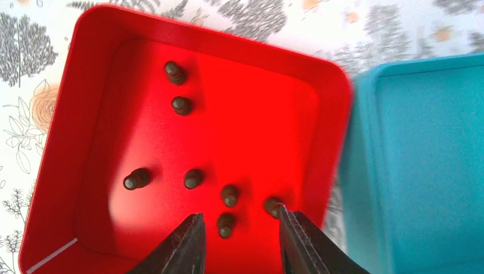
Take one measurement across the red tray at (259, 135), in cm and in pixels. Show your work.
Real size ≈ 18.9 cm
Edge pixels: (48, 134), (326, 203)
Size in pixels = √((326 − 48)² + (203 − 134)²) = 286 px
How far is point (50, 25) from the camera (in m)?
0.203
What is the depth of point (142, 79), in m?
0.206
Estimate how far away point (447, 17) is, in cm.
23.3
